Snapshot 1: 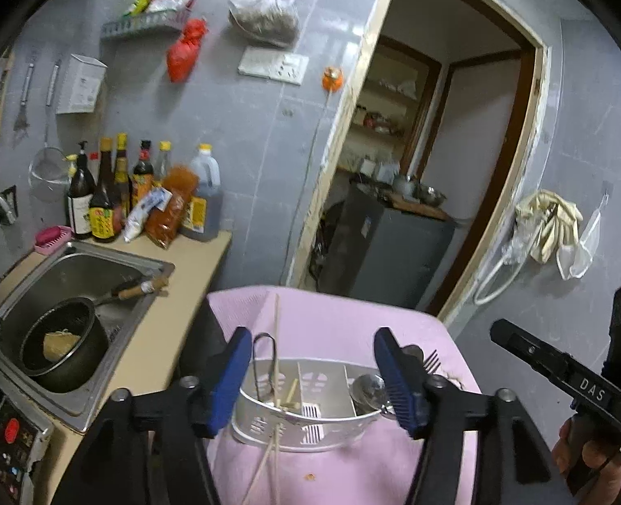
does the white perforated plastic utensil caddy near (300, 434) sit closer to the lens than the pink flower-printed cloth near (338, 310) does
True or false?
true

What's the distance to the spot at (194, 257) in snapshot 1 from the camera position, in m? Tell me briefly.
Close to 0.568 meters.

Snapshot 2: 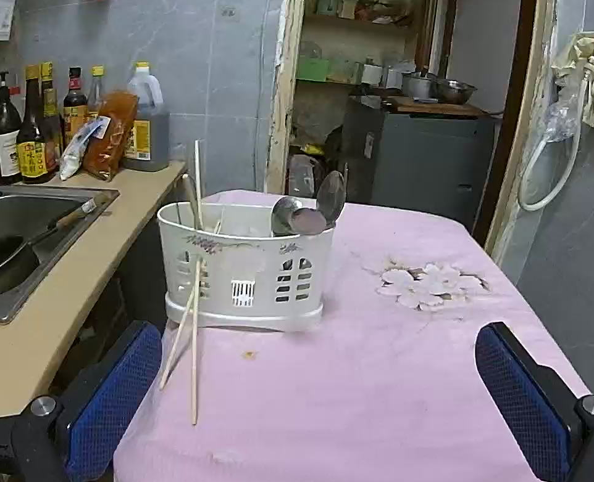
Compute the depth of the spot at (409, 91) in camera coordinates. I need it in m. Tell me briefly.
Estimated at 1.501 meters.

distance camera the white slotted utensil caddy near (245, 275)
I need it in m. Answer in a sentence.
It's about 0.387 meters away.

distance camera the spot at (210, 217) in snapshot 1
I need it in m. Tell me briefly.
Looks like 0.625 meters.

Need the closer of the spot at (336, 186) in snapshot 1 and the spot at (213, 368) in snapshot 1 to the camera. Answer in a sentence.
The spot at (213, 368) in snapshot 1 is nearer the lens.

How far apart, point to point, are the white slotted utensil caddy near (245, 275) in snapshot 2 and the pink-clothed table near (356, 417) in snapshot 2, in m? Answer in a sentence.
It comes to 0.178 meters.

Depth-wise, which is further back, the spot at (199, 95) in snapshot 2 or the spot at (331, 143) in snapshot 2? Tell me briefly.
the spot at (331, 143) in snapshot 2

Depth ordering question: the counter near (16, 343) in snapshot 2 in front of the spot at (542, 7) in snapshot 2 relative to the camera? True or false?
true

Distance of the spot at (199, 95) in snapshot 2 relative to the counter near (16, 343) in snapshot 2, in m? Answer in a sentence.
My estimate is 0.702 meters.

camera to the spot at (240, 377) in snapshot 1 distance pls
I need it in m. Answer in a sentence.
It's roughly 0.096 meters from the lens.

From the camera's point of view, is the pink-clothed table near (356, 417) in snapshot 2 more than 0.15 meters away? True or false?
true

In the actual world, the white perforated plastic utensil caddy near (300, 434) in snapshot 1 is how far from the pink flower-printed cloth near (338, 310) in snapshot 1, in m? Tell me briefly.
Just about 0.307 meters.

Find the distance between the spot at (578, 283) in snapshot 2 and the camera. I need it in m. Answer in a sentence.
The depth is 0.837 meters.

